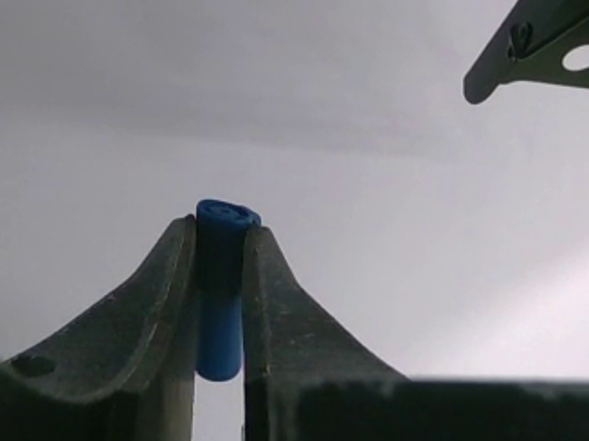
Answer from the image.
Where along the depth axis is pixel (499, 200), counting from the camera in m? About 0.720m
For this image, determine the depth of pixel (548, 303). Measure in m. About 0.728m
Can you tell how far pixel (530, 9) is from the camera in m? About 0.348m
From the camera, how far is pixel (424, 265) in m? About 0.693m
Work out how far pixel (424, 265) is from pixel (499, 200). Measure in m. About 0.106m
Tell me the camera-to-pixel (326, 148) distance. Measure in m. About 0.674m
